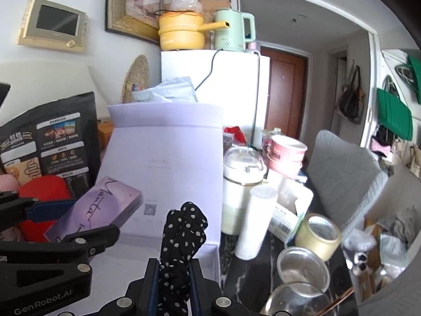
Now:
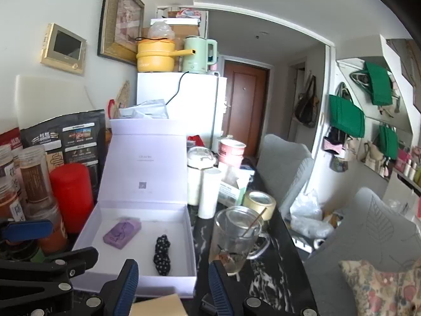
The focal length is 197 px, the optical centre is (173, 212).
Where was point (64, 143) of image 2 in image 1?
[40, 146]
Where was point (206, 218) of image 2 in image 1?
[247, 259]
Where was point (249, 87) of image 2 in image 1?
[287, 75]
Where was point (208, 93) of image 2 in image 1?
[247, 75]
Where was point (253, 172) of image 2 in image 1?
[305, 179]
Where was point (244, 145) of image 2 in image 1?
[304, 147]
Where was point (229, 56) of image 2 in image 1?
[263, 42]
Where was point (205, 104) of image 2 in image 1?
[245, 89]
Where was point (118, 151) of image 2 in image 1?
[120, 152]
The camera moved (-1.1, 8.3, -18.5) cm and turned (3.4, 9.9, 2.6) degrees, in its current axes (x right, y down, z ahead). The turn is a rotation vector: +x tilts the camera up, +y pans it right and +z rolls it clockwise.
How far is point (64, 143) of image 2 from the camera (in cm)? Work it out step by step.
Same point in image 1: (40, 146)
Lens distortion: too large to triangulate
Depth by eye ~ 42.6 cm
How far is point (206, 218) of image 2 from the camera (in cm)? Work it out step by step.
Same point in image 1: (247, 259)
Lens distortion: too large to triangulate
Depth by eye ~ 53.0 cm
